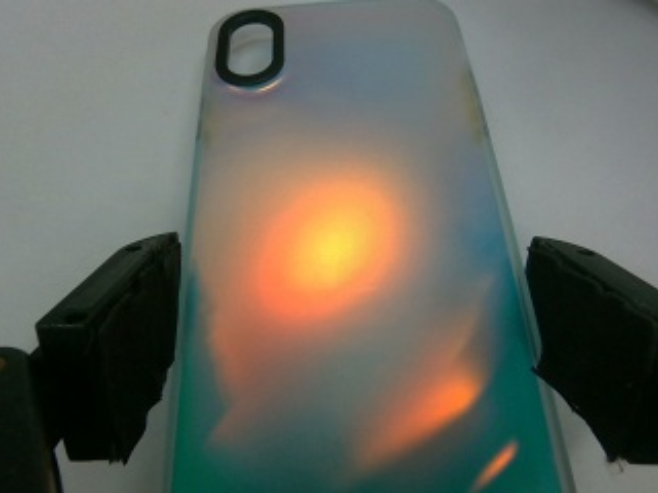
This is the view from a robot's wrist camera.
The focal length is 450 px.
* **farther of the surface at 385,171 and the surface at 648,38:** surface at 648,38
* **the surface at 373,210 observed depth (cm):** 9.8
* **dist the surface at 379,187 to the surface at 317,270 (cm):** 2.4
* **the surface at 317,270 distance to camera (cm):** 9.3
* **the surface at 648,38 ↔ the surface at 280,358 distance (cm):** 15.0
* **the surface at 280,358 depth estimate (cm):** 8.6
